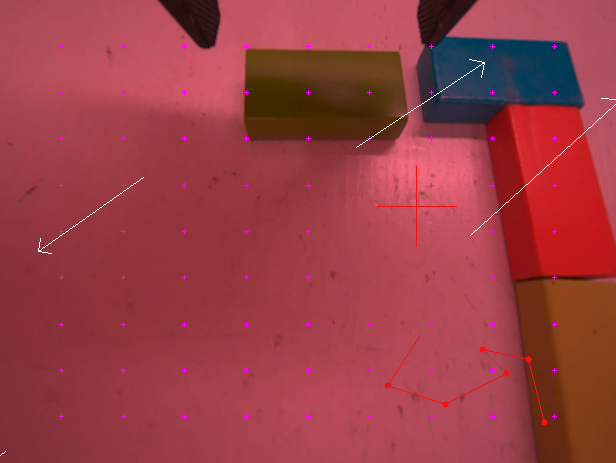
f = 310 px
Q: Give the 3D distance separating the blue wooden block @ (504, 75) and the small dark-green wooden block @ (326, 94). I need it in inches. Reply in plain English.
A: About 2.9 in, straight-line.
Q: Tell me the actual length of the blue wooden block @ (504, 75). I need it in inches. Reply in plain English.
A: Approximately 2.4 in.
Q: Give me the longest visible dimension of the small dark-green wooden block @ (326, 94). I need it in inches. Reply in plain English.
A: Around 2.3 in long.
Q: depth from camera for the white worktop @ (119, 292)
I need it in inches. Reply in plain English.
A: That's 4.1 in.
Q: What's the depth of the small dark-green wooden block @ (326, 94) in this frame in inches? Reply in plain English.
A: 4.5 in.
